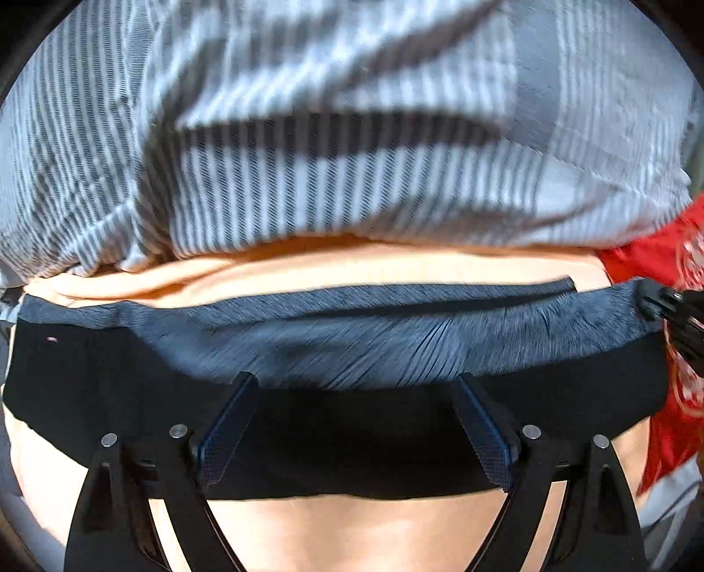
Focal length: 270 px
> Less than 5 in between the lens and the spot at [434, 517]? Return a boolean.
false
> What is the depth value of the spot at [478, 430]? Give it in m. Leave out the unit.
0.082
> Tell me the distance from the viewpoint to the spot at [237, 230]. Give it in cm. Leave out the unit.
22.9
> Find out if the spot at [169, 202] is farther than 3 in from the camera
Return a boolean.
true
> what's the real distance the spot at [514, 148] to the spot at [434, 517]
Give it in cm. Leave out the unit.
33.0
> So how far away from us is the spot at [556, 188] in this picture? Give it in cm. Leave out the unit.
19.6
